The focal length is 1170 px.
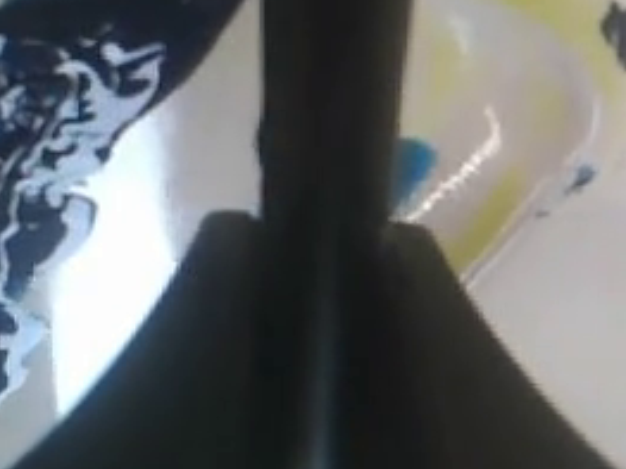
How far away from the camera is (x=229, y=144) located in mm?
141

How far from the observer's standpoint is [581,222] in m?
0.17

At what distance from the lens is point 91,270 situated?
0.16m

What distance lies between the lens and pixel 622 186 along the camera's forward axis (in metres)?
0.17

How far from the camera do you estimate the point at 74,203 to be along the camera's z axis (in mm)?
144

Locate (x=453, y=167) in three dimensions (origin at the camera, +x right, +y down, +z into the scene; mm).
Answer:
(18, -9, 152)

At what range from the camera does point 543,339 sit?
19.8 cm

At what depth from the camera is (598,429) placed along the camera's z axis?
0.759ft

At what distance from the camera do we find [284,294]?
0.12m

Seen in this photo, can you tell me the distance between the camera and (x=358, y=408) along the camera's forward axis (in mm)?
119

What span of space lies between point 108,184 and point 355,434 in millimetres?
44

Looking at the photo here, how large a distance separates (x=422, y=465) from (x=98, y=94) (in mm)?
61

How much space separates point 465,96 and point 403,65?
15 millimetres

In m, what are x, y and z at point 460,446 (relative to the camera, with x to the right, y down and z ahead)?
(0.010, 0.014, 0.083)

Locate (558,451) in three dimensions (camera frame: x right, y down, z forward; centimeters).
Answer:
(1.7, 1.5, 8.3)

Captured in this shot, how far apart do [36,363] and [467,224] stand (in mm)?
64

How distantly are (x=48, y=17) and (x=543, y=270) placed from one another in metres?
0.09

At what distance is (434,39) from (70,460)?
0.07 metres
